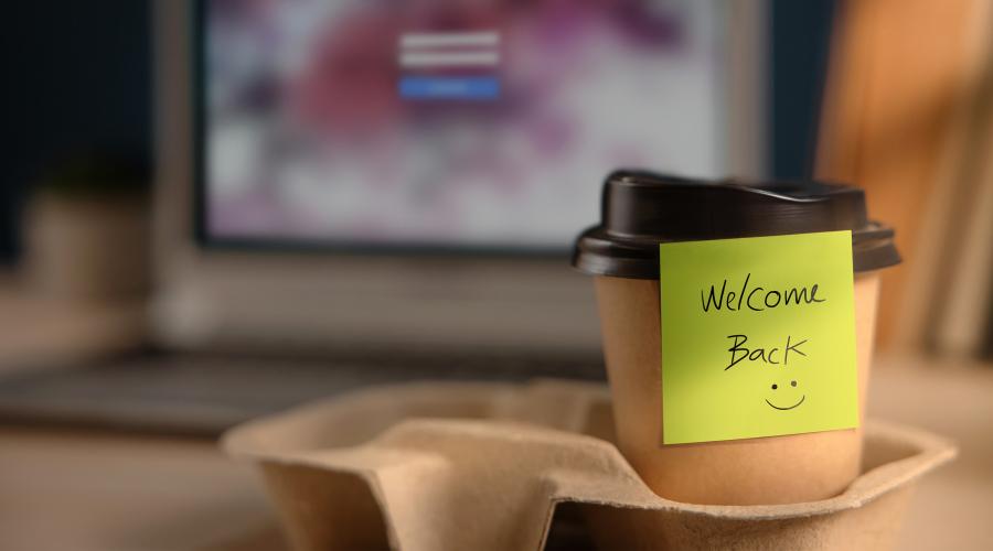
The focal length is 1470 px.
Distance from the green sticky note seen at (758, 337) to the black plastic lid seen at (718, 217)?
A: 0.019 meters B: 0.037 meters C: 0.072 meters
B: 0.037 meters
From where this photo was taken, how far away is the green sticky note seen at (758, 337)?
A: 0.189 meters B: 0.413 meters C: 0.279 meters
B: 0.413 meters
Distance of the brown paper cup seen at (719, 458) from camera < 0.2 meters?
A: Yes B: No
B: No
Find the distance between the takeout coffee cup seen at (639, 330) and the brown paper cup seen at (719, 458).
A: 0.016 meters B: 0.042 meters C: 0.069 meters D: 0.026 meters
B: 0.042 meters
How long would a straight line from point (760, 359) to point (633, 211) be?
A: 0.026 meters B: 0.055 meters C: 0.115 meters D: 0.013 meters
B: 0.055 meters
